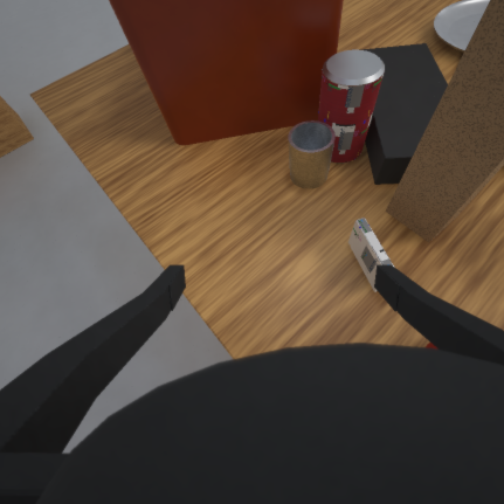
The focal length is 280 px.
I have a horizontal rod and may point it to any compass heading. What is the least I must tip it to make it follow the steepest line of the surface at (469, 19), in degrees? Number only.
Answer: 3
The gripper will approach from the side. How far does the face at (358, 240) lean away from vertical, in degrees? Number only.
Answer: 0
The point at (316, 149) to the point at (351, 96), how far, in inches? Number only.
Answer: 3.3
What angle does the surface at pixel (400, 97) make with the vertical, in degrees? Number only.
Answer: 90
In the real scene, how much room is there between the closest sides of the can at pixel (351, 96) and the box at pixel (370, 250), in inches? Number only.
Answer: 4.7
